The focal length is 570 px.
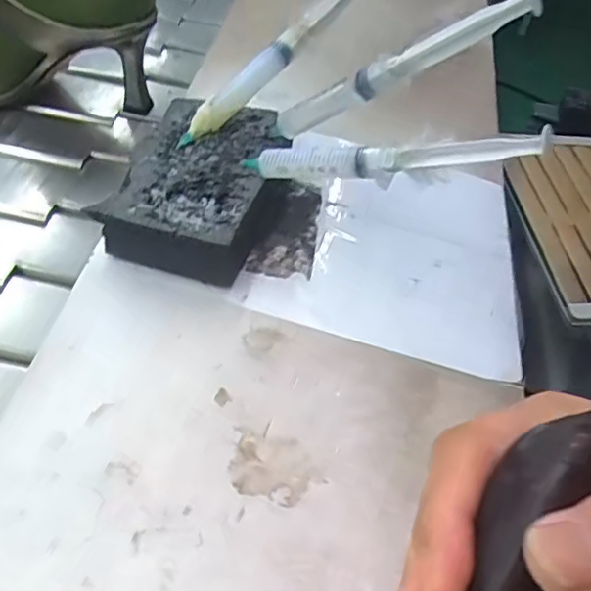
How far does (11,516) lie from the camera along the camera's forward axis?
0.764ft

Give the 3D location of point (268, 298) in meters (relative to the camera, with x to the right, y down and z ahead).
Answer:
(-0.015, 0.002, 0.321)

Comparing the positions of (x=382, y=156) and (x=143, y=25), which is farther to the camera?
(x=143, y=25)

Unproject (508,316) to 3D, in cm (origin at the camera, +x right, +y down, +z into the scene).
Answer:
(12.4, 1.2, 33.3)

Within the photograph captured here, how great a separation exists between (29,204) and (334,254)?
0.241m

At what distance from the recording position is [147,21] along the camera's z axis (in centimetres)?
45.1

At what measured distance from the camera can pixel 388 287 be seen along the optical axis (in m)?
0.338

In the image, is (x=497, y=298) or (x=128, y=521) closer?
(x=128, y=521)

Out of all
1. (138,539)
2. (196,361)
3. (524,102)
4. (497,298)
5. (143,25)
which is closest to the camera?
(138,539)

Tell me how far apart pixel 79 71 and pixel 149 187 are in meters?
0.282

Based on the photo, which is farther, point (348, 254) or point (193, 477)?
point (348, 254)

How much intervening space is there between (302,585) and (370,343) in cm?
12.6

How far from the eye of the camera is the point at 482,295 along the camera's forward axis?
0.341m

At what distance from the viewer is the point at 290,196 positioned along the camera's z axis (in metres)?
0.371

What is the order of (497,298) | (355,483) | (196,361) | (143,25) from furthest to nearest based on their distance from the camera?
(143,25), (497,298), (196,361), (355,483)

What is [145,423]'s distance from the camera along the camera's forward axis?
0.878 ft

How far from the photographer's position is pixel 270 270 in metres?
0.334

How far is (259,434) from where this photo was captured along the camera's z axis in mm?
270

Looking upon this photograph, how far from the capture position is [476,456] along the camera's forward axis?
16.9 centimetres

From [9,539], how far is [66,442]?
44mm

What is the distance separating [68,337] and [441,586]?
21.9cm

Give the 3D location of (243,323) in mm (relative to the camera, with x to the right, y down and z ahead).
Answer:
(-28, 15, 308)

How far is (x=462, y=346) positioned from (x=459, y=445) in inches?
6.03
